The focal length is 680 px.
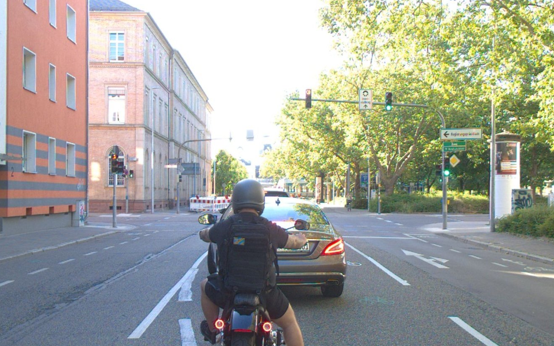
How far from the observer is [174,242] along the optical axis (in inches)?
854

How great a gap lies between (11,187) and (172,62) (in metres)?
40.1

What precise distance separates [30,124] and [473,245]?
614 inches

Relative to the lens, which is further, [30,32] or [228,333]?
[30,32]

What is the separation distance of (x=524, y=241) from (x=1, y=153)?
55.2 feet

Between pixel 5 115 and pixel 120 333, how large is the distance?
16.3 meters

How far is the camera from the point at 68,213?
2914 centimetres

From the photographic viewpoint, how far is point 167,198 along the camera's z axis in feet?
196

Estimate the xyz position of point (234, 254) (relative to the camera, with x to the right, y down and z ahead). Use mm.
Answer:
(-309, 567, 4926)

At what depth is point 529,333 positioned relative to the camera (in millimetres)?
7600

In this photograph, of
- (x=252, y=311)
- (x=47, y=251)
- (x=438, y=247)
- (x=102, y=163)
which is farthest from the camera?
(x=102, y=163)

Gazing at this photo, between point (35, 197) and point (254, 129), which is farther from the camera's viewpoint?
point (254, 129)

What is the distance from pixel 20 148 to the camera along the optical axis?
75.2 feet

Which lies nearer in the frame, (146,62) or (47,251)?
(47,251)

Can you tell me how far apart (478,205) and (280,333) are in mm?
49681

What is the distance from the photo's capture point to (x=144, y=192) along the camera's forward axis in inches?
1907

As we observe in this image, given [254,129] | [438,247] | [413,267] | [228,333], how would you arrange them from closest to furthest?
[228,333], [413,267], [438,247], [254,129]

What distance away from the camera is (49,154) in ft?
85.3

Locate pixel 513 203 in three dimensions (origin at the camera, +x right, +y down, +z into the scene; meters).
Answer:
(9.52, 1.19, 27.19)

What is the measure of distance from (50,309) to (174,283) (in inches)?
110

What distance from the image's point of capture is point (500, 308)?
923cm

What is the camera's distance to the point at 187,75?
234 ft

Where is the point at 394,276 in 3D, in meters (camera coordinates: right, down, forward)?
(2.17, 1.83, 12.47)
